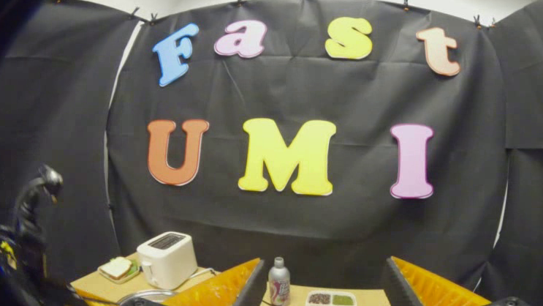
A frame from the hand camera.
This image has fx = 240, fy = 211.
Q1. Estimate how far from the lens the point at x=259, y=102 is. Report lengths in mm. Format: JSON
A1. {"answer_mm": 932}

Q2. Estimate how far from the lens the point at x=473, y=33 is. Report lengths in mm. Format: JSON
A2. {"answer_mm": 670}

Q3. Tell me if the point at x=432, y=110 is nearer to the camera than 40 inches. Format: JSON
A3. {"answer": true}

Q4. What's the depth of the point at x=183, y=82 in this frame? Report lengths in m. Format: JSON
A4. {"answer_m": 1.024}

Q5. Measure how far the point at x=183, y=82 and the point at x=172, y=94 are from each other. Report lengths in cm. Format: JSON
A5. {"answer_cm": 8.2}

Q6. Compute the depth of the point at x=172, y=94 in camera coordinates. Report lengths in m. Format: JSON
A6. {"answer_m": 1.028}

